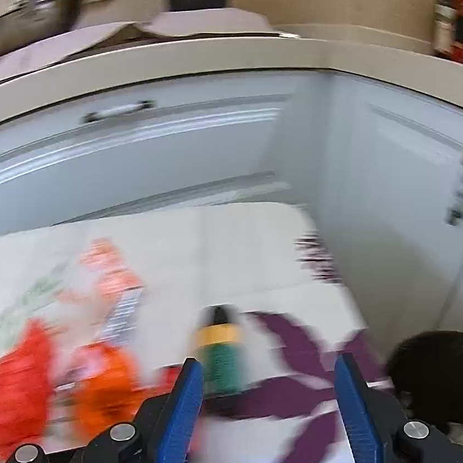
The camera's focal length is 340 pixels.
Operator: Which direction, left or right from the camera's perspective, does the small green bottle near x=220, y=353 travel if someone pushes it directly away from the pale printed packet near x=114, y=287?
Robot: right
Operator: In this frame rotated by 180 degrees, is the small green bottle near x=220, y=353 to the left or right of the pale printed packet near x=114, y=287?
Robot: left
